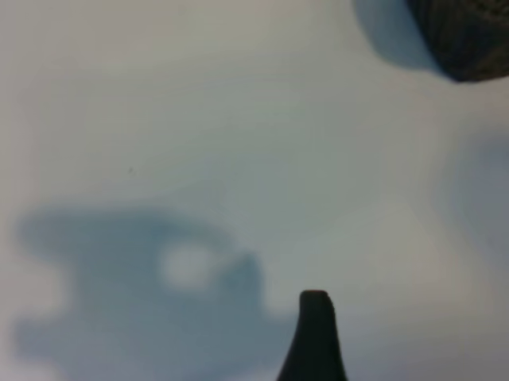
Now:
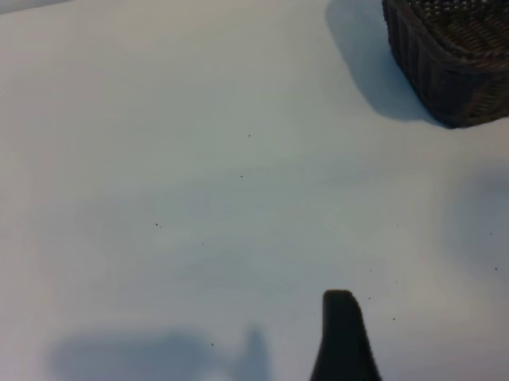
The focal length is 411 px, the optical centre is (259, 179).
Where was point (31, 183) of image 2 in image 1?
out of view
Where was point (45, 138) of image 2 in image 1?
out of view
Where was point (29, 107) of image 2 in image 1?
out of view
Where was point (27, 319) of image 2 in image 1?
out of view
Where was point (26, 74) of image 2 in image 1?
out of view
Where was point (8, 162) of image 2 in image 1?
out of view
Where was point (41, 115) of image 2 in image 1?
out of view
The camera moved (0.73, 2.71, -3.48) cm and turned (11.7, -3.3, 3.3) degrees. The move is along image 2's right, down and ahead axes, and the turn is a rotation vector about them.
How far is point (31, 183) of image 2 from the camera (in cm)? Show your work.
In image 1: out of view, so can't triangulate
Depth by eye ≈ 38.1 cm
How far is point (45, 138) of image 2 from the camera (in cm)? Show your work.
In image 1: out of view, so can't triangulate
Depth by eye ≈ 40.5 cm
